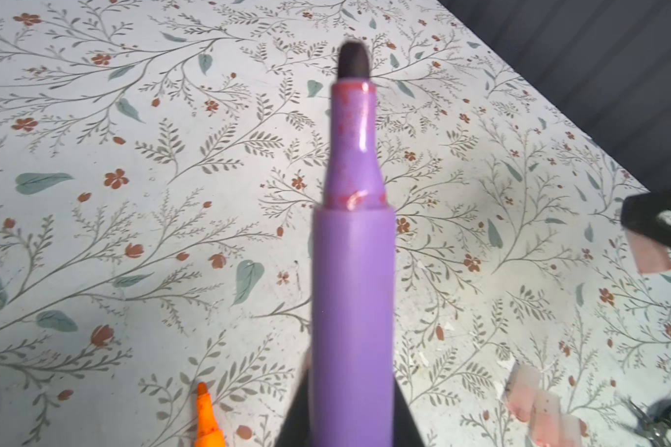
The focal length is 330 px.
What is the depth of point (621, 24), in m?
0.501
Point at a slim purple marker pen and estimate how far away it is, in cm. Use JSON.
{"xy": [353, 280], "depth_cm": 5.3}
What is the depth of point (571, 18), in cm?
54.4
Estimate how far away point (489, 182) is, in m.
0.392
